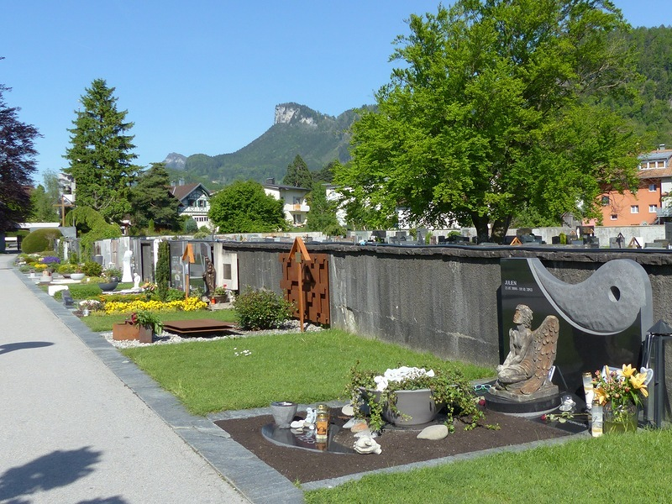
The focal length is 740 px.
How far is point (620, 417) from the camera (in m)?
6.629
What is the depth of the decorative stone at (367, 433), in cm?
705.5
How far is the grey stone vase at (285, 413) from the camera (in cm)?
729.3
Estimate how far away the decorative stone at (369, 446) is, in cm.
645.7
